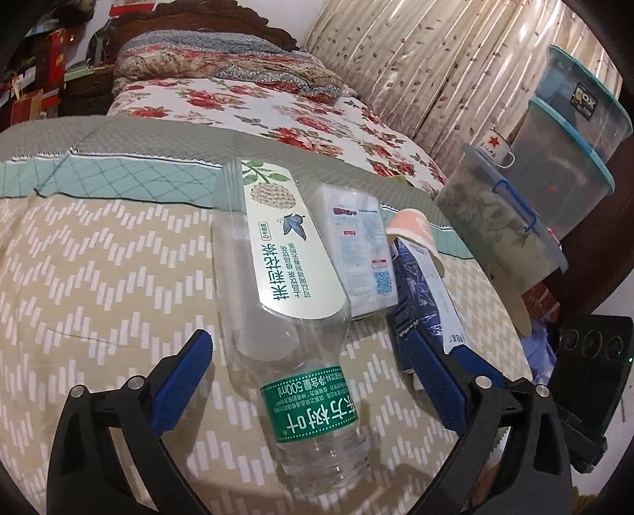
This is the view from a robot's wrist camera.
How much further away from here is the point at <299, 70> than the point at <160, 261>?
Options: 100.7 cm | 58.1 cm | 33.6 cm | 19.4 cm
100.7 cm

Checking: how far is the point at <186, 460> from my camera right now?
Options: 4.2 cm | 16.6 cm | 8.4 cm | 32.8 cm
8.4 cm

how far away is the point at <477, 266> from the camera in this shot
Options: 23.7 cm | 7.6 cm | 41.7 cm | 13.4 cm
41.7 cm

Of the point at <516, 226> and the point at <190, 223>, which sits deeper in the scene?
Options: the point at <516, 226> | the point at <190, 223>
the point at <516, 226>

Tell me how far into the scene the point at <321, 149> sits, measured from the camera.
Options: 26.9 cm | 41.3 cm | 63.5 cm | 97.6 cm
63.5 cm

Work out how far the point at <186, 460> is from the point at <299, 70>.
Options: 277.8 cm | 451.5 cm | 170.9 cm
170.9 cm

